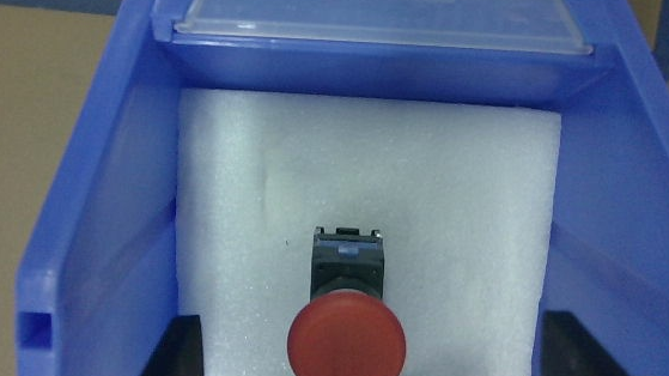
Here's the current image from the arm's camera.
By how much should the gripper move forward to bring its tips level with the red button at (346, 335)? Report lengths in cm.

1.5 cm

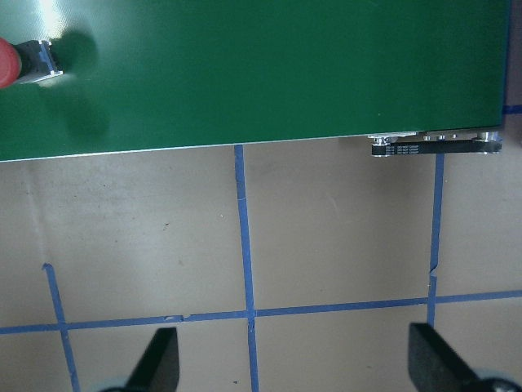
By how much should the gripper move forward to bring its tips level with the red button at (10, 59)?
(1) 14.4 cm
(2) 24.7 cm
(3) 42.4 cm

1

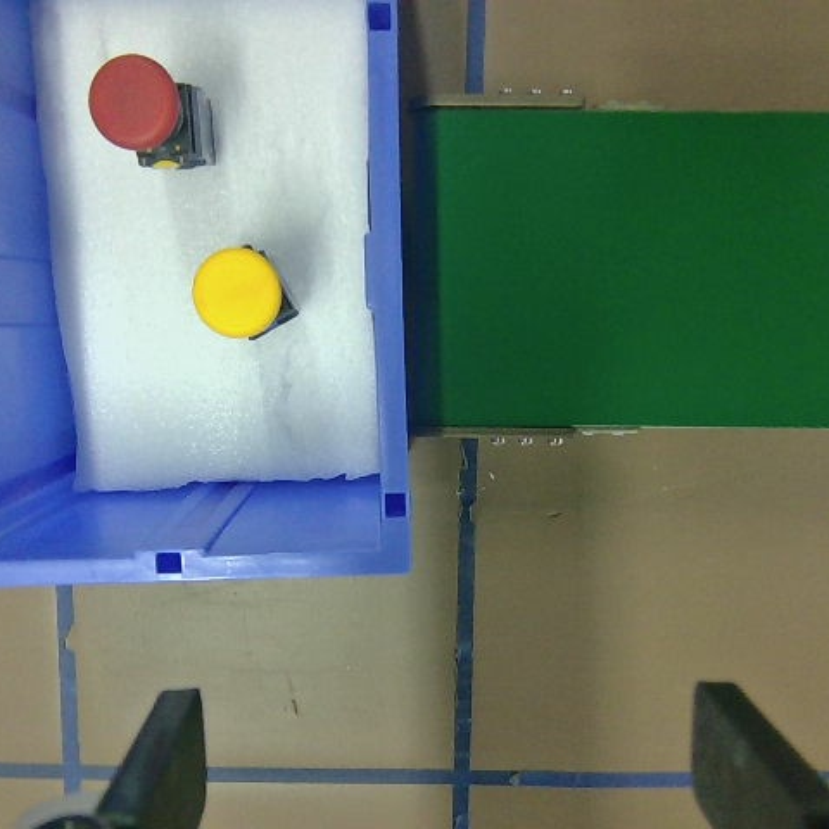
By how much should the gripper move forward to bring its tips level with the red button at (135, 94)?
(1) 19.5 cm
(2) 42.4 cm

1

